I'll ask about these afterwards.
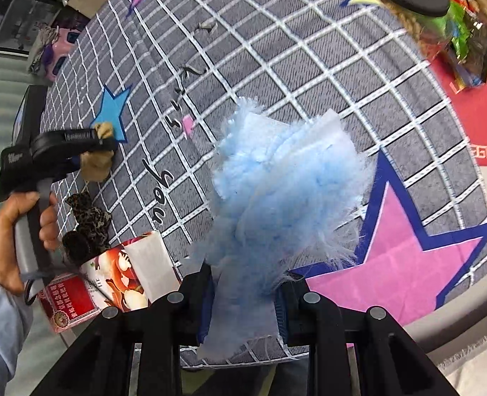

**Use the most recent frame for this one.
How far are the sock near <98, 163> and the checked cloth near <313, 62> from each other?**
Close to 29.0 centimeters.

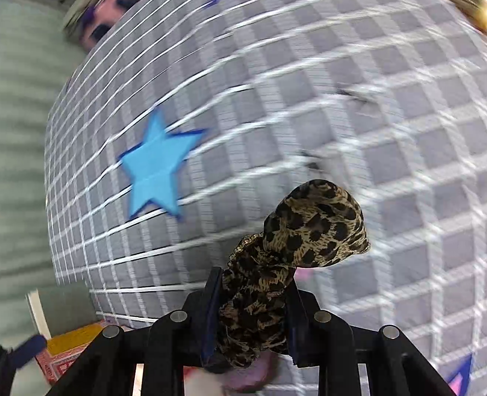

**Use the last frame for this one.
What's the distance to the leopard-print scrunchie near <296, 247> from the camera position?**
It's roughly 7.9 centimeters from the lens.

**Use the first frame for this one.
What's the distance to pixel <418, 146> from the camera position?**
Roughly 13.8 centimeters from the viewpoint.

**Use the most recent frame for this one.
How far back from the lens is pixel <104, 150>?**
25.2 centimeters from the camera.

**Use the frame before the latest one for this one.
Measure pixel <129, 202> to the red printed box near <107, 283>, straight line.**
That's roughly 11.4 centimeters.

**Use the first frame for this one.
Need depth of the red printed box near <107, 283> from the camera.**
21.3 centimeters from the camera.

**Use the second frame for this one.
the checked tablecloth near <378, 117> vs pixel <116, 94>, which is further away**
That's pixel <116, 94>.

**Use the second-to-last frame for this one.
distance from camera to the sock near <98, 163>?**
That's 25.6 centimeters.

